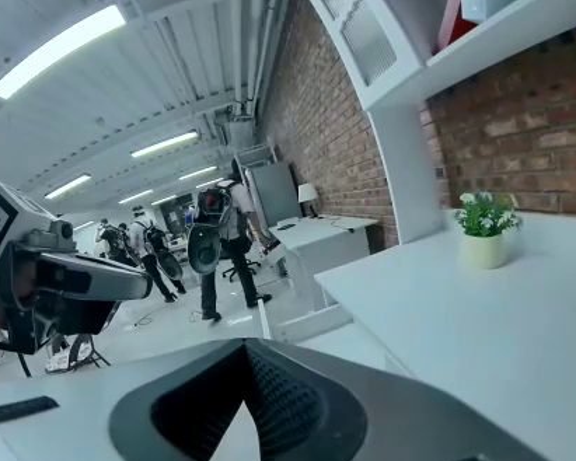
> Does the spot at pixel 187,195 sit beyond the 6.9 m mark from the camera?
No.
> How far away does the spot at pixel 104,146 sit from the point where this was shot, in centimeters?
250.8 cm.
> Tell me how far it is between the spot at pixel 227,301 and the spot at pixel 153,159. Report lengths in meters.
3.156 m.
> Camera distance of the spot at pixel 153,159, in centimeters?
350.4 cm.
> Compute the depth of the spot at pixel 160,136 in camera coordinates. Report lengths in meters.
3.283 m.
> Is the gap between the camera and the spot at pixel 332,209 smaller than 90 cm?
No.
